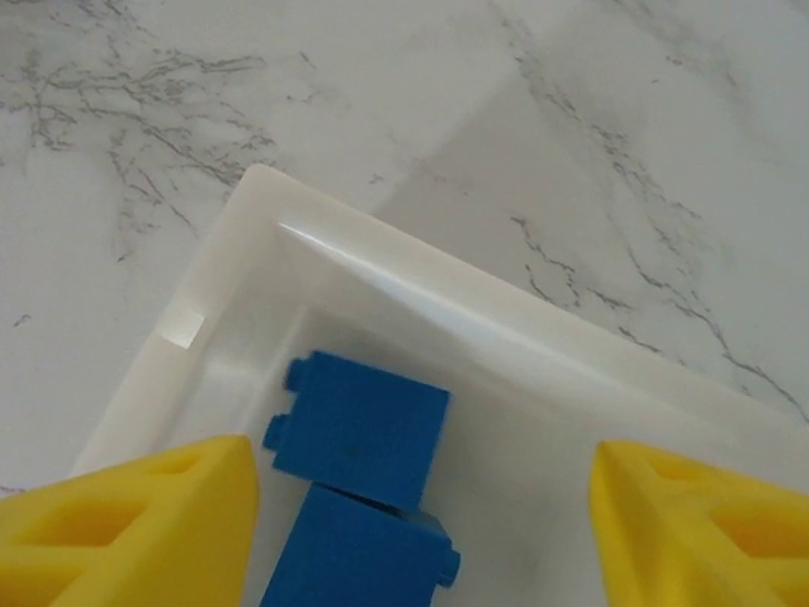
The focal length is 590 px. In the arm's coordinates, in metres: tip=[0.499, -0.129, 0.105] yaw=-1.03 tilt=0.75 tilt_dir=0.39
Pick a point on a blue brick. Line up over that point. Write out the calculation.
Blue brick: pixel (362, 567)
Going straight down, the gripper lands at: (394, 450)
Offset right in the picture ~ -0.008 m
Offset up in the picture ~ -0.028 m
Picture right, in the arm's axes = (cos(yaw), sin(yaw)) = (cos(-1.03), sin(-1.03)) = (0.515, -0.857)
Picture up, in the arm's axes = (-sin(yaw), cos(yaw)) = (0.857, 0.515)
Move = offset right * picture right + offset up * picture up = -0.008 * (0.515, -0.857) + (-0.028) * (0.857, 0.515) = (-0.028, -0.008) m
Target = tip + move = (0.499, -0.129) + (-0.028, -0.008) = (0.471, -0.137) m
Distance to move = sqrt((-0.028)**2 + (-0.008)**2) = 0.029 m
Lined up to begin with (within 0.02 m)? 0.029 >= 0.02, so no
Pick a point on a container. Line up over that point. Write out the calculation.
Container: pixel (297, 273)
Going straight down, the gripper lands at: (394, 450)
Offset right in the picture ~ -0.024 m
Offset up in the picture ~ 0.038 m
Picture right, in the arm's axes = (cos(yaw), sin(yaw)) = (cos(-1.03), sin(-1.03)) = (0.515, -0.857)
Picture up, in the arm's axes = (-sin(yaw), cos(yaw)) = (0.857, 0.515)
Move = offset right * picture right + offset up * picture up = -0.024 * (0.515, -0.857) + 0.038 * (0.857, 0.515) = (0.020, 0.040) m
Target = tip + move = (0.499, -0.129) + (0.020, 0.040) = (0.519, -0.089) m
Distance to move = sqrt(0.020**2 + 0.040**2) = 0.045 m
Lined up to begin with (within 0.02 m)? 0.045 >= 0.02, so no
